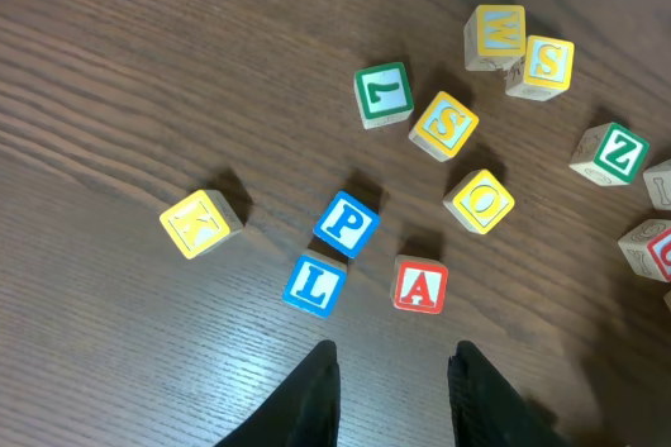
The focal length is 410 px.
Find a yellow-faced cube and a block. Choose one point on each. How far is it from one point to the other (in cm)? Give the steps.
Yellow-faced cube: pixel (480, 201), depth ≈ 25.0 cm
Block: pixel (201, 223), depth ≈ 23.5 cm
Difference across the image ≈ 16.3 cm
Depth difference = 25.0 - 23.5 = 1.5 cm
Distance = √(difference across the image² + depth difference²) = √(16.3² + 1.5²) = 16.4 cm
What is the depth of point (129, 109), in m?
0.257
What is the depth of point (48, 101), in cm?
25.2
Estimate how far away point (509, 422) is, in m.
0.060
